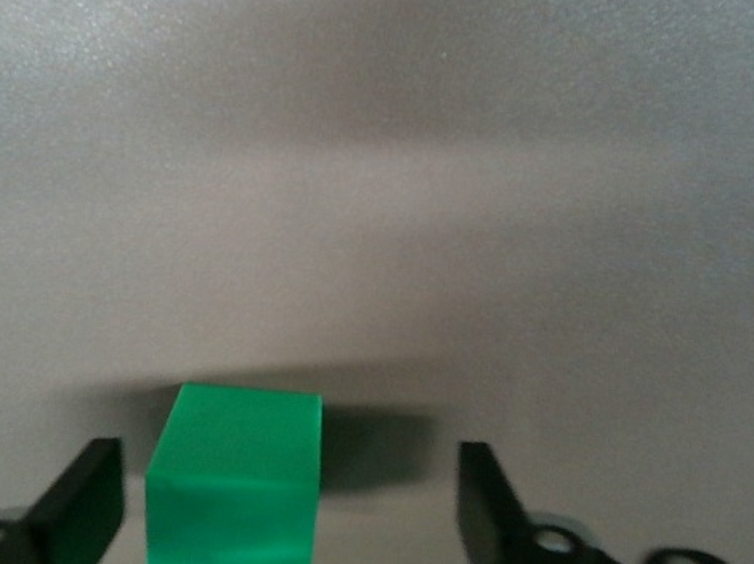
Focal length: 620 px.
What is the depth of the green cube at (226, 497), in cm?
12.5
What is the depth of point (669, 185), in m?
0.139
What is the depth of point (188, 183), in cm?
14.1
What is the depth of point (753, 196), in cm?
13.9
